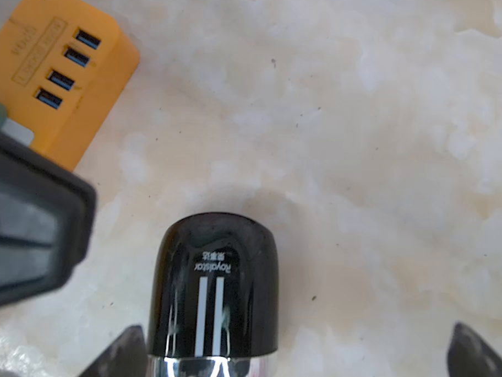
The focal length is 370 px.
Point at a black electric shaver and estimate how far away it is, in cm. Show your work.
Location: (215, 299)
Opposite edges: (151, 305), (277, 307)
Apparent size = sqrt((277 - 151)**2 + (307 - 305)**2) = 126 px
Physical size ~ 5.4 cm
Depth = focal length * physical size / apparent size = 370 * 5.4 / 126 = 15.9 cm
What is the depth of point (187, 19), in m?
0.220
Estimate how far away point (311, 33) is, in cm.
22.4
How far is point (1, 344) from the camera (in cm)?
17.7
